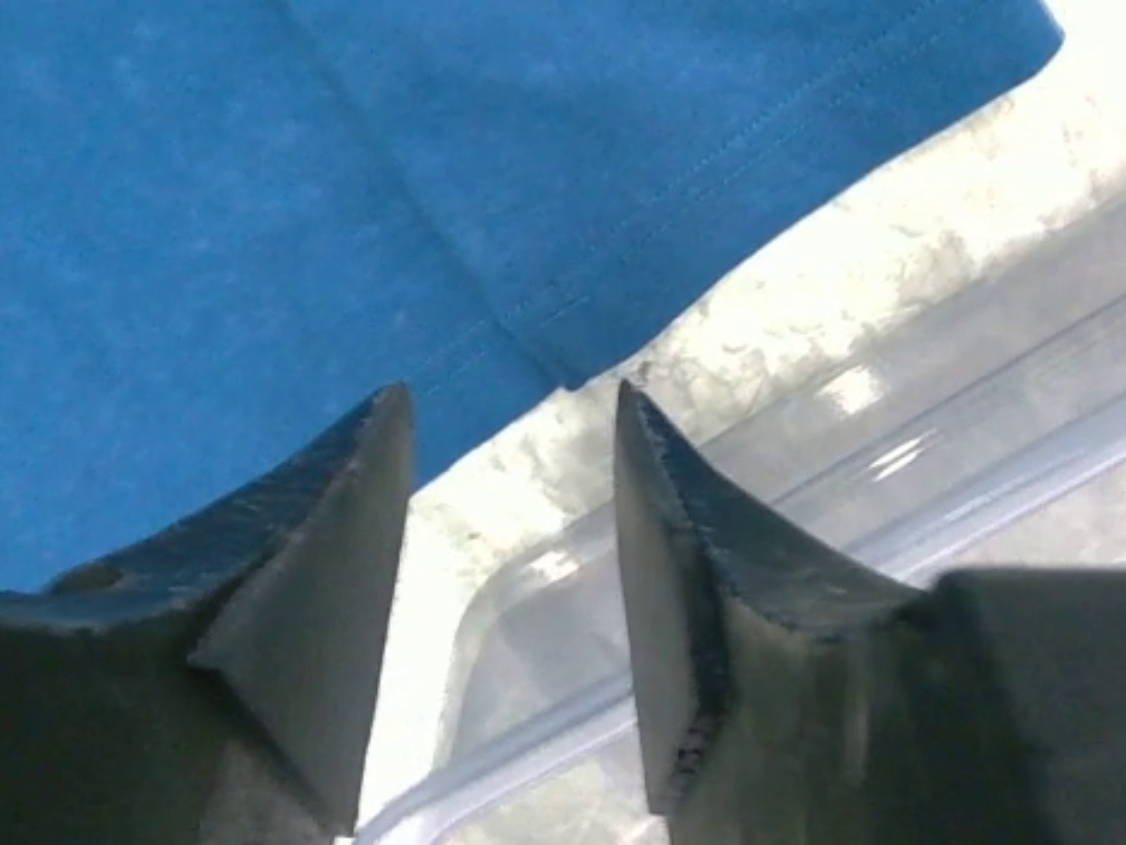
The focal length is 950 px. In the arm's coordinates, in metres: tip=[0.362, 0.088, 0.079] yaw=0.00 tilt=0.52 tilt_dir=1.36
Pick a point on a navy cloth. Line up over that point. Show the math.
Navy cloth: pixel (232, 75)
Spot straight below the gripper: (489, 277)
Offset right in the picture ~ -0.050 m
Offset up in the picture ~ 0.044 m
Picture right, in the arm's axes = (cos(yaw), sin(yaw)) = (cos(0.00), sin(0.00)) = (1.000, 0.000)
Picture up, in the arm's axes = (-sin(yaw), cos(yaw)) = (0.000, 1.000)
Move = offset right * picture right + offset up * picture up = -0.050 * (1.000, 0.000) + 0.044 * (0.000, 1.000) = (-0.050, 0.044) m
Target = tip + move = (0.362, 0.088) + (-0.050, 0.044) = (0.312, 0.132) m
Length of the move = sqrt((-0.050)**2 + 0.044**2) = 0.067 m
Lined up already (within 0.02 m)? 0.067 >= 0.02, so no
